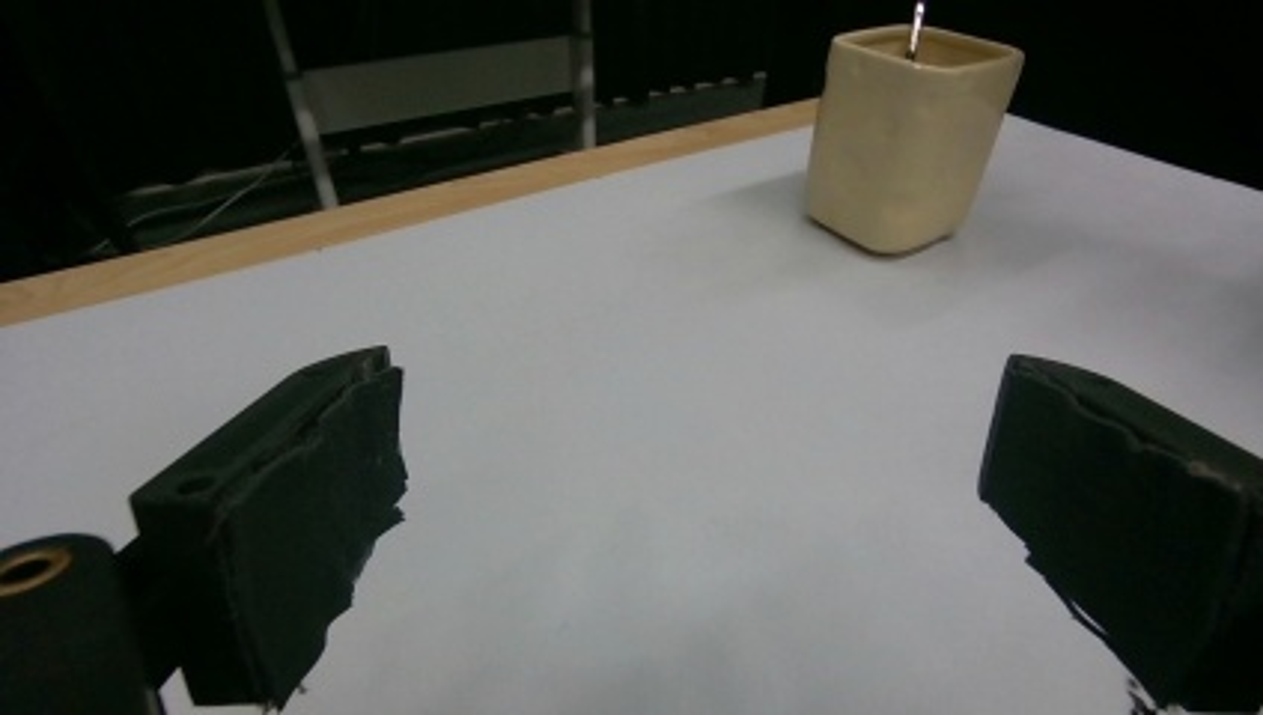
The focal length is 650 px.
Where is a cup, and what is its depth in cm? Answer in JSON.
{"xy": [910, 114], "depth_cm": 33.6}
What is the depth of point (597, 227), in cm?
41.8
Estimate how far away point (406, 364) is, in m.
0.308
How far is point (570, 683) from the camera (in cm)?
19.3
